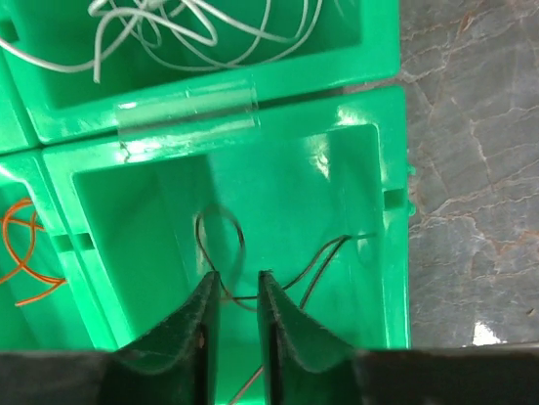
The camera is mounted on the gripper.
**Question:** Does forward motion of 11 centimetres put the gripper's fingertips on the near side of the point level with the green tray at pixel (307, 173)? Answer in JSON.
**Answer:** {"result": false}

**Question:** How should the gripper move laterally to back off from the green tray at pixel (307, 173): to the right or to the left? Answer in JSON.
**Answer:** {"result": "left"}

